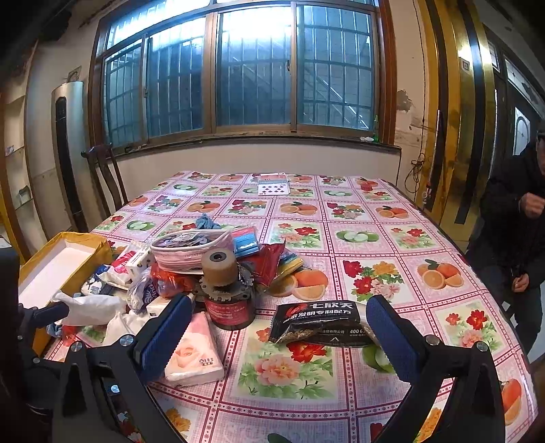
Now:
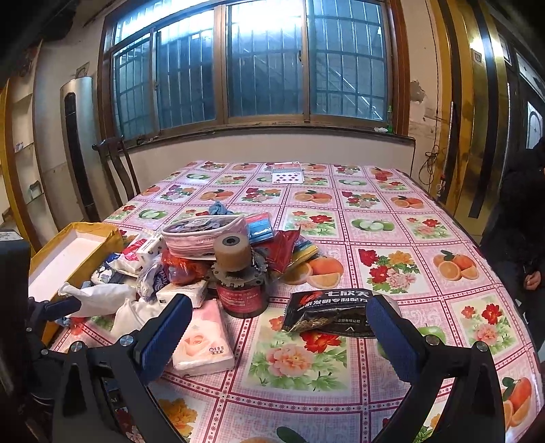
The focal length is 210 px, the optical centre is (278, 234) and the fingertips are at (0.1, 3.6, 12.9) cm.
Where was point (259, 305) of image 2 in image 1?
[246, 318]
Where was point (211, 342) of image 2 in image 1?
[201, 353]
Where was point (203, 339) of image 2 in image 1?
[193, 351]
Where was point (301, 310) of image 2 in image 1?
[286, 322]
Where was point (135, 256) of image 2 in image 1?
[124, 269]
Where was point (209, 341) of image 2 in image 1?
[199, 353]
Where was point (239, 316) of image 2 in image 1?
[227, 328]
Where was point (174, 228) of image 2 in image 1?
[163, 242]
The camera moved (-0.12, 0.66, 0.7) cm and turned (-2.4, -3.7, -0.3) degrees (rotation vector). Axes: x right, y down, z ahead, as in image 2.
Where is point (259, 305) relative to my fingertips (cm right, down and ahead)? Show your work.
Same point in image 1: (246, 318)
Lens distortion: small
With the camera's turn undone = (246, 318) rotated by (2.4, 3.7, 0.3) degrees = (260, 307)
Shift in y = 307 − 305 = 2 px, too small to triangulate
Depth by eye ≈ 21.4 cm
Right of the camera ≈ -2.0 cm
Down from the camera ≈ 7.5 cm
Offset = (right, down, depth) − fingertips = (-2.0, 7.5, 21.4) − (0.1, 3.6, 12.9) = (-2.1, 3.9, 8.5) cm
Would the fingertips close on that exact spot? no
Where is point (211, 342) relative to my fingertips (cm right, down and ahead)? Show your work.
Same point in image 1: (201, 353)
Lens distortion: too large to triangulate
Depth by eye ≈ 16.3 cm
Right of the camera ≈ -5.9 cm
Down from the camera ≈ 9.6 cm
Offset = (right, down, depth) − fingertips = (-5.9, 9.6, 16.3) − (0.1, 3.6, 12.9) = (-6.0, 6.0, 3.4) cm
Would the fingertips close on that exact spot? no
